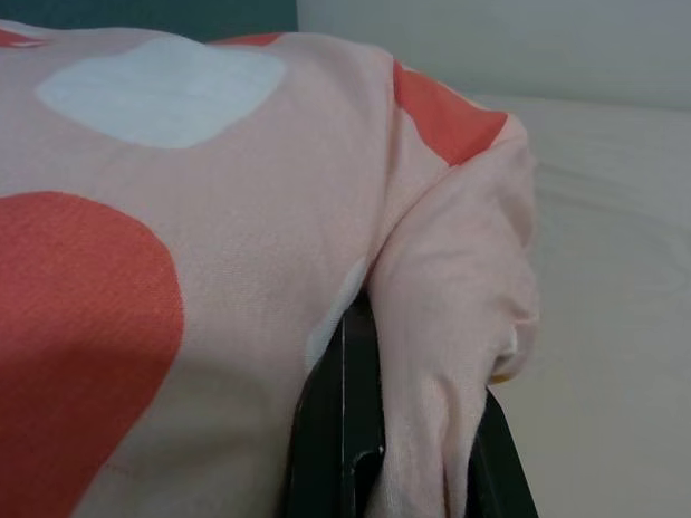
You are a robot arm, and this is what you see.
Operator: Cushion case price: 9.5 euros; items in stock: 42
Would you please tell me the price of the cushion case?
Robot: 9.5 euros
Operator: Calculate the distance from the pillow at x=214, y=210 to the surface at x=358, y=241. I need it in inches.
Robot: about 1.2 in
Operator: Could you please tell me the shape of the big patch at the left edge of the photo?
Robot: It is rounded, like part of a large circle or oval.
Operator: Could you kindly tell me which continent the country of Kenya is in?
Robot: Africa
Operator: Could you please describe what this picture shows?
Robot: A close-up of black gripper fingers pinching a fold of soft pale pink fabric with red and white patches, with a plain pale surface beside it.
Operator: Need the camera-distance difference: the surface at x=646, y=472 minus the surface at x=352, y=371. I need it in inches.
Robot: about 12.2 in
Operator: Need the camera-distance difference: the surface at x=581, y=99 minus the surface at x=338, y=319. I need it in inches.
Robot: about 31.9 in
